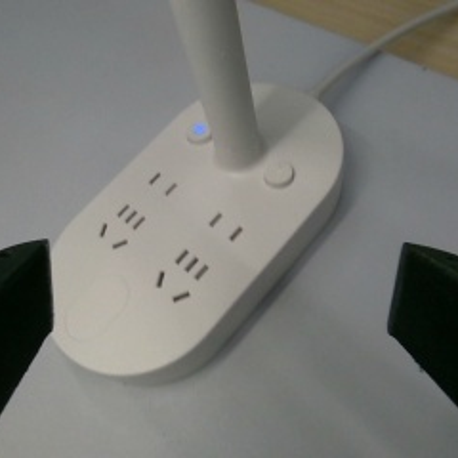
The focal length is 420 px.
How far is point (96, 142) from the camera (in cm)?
29.2
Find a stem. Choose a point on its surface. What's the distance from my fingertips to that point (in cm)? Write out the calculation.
Where the fingertips would meet: at (211, 253), depth ≈ 11.2 cm
Stem: at (224, 77), depth ≈ 15.9 cm
Ahead = object depth − fingertip depth = 15.9 − 11.2 = 4.7 cm
Right of the fingertips ≈ 0.9 cm
Down from the fingertips ≈ -6.5 cm
Total distance = √(ahead² + right² + down²) = √(4.7² + 0.9² + (-6.5)²) = 8.1 cm
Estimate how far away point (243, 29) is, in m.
0.303
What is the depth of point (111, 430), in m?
0.197
